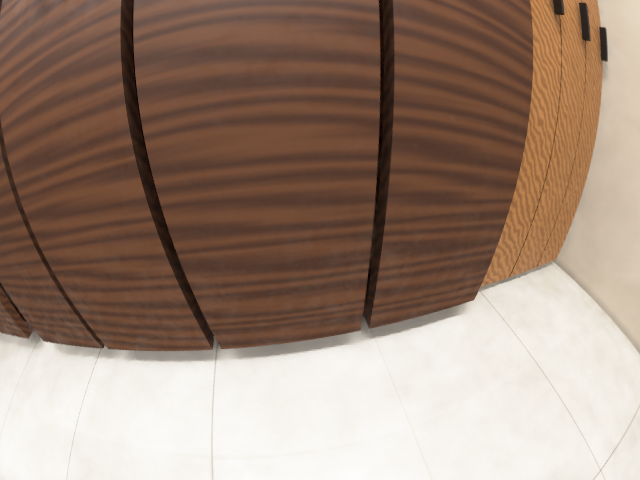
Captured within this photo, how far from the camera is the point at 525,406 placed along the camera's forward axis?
1.723 ft

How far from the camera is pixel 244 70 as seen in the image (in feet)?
1.150

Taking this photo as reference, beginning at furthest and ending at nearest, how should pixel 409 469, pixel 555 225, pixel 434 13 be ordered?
pixel 555 225 → pixel 409 469 → pixel 434 13

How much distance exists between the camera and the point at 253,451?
52.4cm

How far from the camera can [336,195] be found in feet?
1.679

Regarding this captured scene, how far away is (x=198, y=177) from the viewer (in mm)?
435

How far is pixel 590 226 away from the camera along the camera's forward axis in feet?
2.799

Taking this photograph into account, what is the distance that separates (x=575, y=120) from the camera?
612 millimetres

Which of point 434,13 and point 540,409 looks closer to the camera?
point 434,13

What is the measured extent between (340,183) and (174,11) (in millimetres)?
478

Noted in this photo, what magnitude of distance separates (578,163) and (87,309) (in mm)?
2141

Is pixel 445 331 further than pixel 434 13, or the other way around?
pixel 445 331

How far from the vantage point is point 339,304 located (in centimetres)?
68.7

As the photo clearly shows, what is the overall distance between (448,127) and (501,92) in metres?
0.205

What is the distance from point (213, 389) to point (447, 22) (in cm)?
119.9

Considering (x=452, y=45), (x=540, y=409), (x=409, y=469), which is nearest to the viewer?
(x=452, y=45)

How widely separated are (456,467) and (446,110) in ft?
3.072

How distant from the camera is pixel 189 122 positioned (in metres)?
0.377

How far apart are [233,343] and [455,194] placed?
0.762m

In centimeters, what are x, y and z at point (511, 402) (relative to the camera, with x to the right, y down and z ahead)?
(65.9, 56.0, 55.7)

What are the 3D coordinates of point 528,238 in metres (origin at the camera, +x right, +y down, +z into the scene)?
(0.991, -0.007, 0.909)

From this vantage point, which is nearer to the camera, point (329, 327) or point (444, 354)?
point (329, 327)

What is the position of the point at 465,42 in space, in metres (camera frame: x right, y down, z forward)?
(0.317, -0.430, 0.362)
